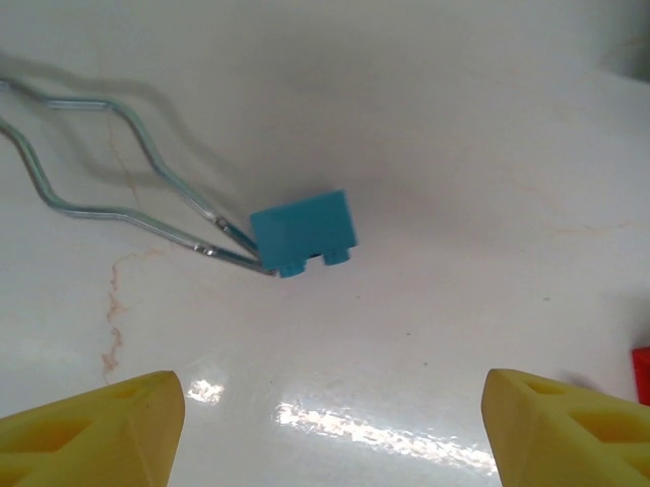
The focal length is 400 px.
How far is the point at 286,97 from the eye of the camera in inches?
6.10

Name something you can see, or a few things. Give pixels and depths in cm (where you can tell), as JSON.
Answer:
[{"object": "bent wire clip", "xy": [124, 215]}, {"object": "lone light blue lego", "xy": [303, 233], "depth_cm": 12.8}]

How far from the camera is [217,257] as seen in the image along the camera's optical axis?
160mm

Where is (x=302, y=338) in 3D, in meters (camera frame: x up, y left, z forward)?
(-0.039, 0.010, 0.164)

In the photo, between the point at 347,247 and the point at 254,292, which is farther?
the point at 254,292

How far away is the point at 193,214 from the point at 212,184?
0.56 inches

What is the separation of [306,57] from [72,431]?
0.458 ft

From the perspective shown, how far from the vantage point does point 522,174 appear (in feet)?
0.52

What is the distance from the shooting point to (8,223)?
0.16 metres

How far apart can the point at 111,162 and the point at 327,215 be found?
92 mm

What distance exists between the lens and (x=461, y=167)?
0.16 metres

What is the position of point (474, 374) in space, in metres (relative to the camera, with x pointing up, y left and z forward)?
(-0.055, -0.062, 0.166)

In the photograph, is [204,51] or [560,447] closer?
[560,447]

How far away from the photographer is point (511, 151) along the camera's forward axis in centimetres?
15.8

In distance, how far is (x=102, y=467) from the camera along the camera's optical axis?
0.06 metres

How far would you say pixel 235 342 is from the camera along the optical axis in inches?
6.44

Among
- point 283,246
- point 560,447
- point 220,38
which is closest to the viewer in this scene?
point 560,447

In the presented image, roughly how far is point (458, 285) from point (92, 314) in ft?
0.49
